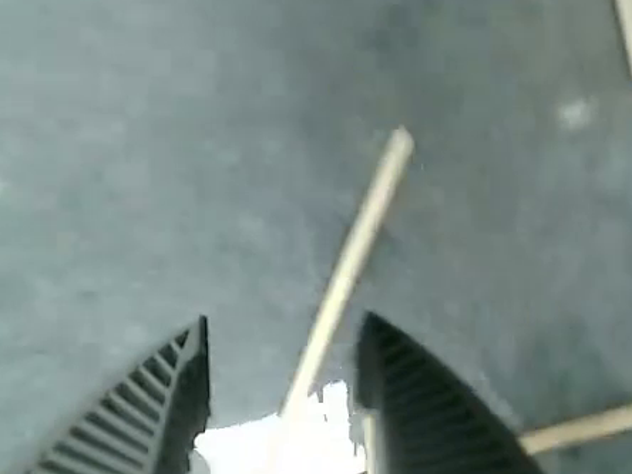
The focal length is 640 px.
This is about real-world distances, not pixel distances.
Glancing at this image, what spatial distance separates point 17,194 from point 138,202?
0.143 ft

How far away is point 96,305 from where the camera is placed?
22.2 centimetres

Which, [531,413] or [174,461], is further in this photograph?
[531,413]

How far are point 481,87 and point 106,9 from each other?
0.13 m

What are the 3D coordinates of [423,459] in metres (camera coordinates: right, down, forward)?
(0.015, 0.031, 0.091)

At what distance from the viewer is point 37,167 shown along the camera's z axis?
217 millimetres

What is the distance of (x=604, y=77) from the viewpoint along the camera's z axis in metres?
0.21

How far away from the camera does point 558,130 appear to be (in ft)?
0.69

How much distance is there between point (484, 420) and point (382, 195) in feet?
0.40

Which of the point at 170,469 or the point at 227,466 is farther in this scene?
the point at 227,466

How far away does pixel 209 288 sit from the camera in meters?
0.22

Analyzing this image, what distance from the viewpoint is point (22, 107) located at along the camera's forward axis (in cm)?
21.5

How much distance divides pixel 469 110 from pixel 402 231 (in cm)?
4.4

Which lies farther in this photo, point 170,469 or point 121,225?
point 121,225

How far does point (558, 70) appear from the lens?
209mm

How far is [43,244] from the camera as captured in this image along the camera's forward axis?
22.0 cm

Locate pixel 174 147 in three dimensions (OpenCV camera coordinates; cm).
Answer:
(-4.8, -3.0, 21.5)

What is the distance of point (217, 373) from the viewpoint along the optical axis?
224 mm

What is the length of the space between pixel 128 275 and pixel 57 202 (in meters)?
0.04

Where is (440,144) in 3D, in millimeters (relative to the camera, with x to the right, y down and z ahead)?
(40, -30, 212)

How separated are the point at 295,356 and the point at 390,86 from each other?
96mm
